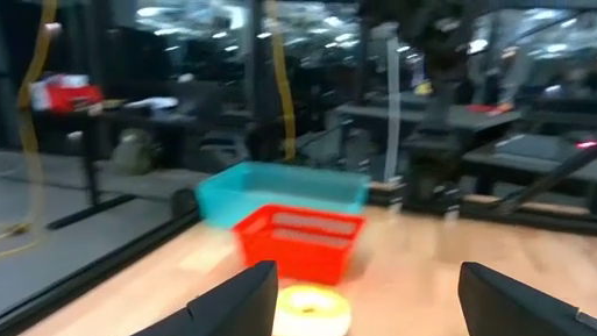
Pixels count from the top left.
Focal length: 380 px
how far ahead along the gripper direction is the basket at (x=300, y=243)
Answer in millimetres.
322 mm
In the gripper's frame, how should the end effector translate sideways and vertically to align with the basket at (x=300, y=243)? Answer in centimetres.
Left 5.0 cm, down 13.6 cm
